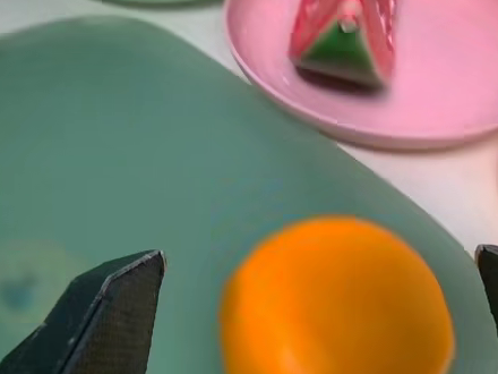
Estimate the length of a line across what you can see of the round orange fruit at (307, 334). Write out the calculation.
Physical size: about 6.6 cm
Endpoints: (221, 334), (454, 334)
Apparent size = 454 - 221 = 233 px
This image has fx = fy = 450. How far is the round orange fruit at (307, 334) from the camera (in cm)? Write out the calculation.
Depth = focal length * physical size / apparent size = 450 * 6.6 / 233 = 12.7 cm
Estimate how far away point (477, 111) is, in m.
0.251
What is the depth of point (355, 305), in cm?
12.3
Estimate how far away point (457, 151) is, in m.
0.242
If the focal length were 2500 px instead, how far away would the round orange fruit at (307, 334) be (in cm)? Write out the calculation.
Depth = focal length * physical size / apparent size = 2500 * 6.6 / 233 = 70.8 cm
